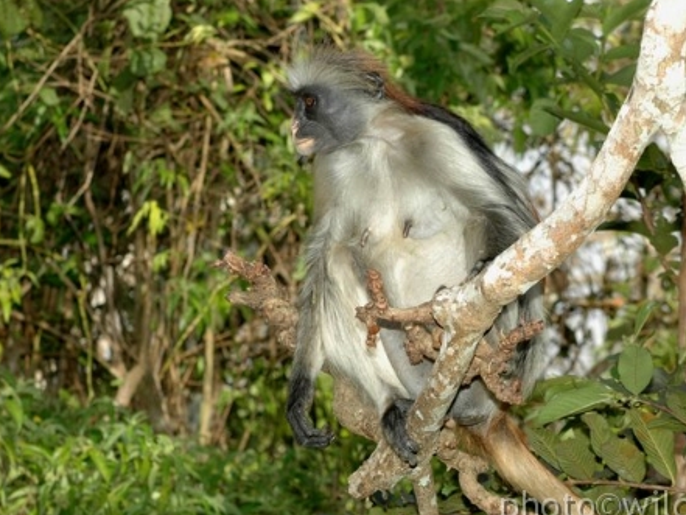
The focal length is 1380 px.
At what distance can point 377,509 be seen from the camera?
9.88ft

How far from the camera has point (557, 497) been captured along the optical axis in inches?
109

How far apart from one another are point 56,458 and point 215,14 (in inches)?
74.5

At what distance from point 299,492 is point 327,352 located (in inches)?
59.2

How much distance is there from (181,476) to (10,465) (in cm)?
52

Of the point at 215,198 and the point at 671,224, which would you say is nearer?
the point at 671,224

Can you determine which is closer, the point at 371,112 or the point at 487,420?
the point at 487,420

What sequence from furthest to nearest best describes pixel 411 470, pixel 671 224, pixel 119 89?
1. pixel 119 89
2. pixel 671 224
3. pixel 411 470

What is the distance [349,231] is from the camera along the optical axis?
348 cm

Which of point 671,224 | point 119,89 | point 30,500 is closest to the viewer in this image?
point 671,224

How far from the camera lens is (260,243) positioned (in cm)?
540

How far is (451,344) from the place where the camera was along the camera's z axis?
2.36m

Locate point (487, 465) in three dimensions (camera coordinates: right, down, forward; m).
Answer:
(0.30, 0.44, 2.90)

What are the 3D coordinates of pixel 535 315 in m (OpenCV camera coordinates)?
(0.46, 0.14, 3.26)

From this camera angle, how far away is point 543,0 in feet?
10.1

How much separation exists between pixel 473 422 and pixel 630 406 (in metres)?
0.50

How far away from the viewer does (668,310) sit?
216 inches

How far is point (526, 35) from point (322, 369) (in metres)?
1.94

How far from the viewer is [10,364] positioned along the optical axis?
538 cm

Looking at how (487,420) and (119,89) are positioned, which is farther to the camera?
(119,89)

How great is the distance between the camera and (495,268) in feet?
7.14

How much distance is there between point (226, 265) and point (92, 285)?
2.97 m

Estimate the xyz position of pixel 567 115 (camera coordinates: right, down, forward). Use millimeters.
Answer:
(503, -318, 3076)
